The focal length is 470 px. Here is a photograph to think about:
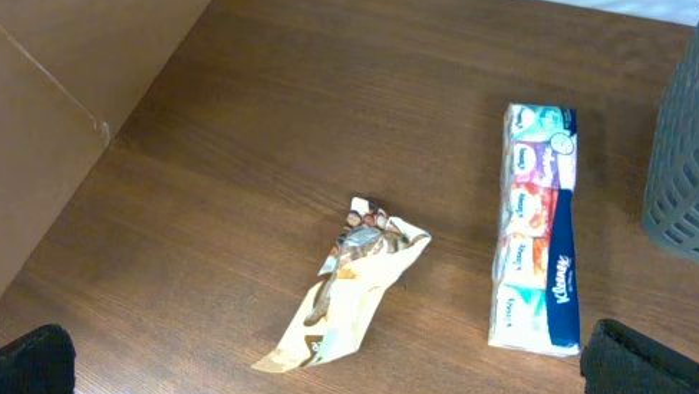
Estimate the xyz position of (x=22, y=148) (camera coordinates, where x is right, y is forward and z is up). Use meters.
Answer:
(-0.386, 0.546, 0.057)

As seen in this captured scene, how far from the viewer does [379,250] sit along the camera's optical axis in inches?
18.83

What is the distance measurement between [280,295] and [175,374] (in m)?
0.14

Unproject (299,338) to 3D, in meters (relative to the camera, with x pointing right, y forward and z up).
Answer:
(-0.051, 0.475, -0.143)

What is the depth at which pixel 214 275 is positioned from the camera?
1.820 ft

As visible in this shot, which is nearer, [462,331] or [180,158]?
[462,331]

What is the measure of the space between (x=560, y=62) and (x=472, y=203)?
0.24 meters

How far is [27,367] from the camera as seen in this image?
0.275 feet

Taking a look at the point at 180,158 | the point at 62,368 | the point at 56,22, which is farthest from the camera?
the point at 180,158

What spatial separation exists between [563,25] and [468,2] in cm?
13.9

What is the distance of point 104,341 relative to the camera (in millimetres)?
539

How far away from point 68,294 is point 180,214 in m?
0.16

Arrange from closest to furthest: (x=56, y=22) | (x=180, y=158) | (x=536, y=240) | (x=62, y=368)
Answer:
(x=62, y=368)
(x=536, y=240)
(x=56, y=22)
(x=180, y=158)

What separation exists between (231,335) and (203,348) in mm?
35

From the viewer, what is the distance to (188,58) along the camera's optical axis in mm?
718

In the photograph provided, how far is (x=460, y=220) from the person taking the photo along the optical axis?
0.54 m

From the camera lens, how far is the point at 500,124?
1.931 ft

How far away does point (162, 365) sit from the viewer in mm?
516

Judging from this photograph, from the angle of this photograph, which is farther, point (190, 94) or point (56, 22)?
point (190, 94)

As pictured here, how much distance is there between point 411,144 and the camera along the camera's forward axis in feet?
1.95

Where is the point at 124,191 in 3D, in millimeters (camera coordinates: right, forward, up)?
(-303, 627, 7)

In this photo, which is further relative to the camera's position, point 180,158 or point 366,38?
point 366,38

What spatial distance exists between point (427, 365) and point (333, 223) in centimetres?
19.0
